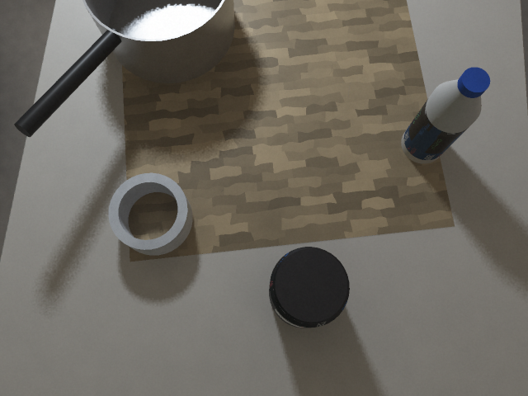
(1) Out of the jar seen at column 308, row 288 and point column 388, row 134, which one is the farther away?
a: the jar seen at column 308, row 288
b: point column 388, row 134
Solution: b
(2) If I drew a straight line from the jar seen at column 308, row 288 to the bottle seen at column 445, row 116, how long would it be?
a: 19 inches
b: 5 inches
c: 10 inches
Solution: c
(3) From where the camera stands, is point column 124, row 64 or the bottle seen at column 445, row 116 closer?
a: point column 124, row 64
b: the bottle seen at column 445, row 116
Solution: b
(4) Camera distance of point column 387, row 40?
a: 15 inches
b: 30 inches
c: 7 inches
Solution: b
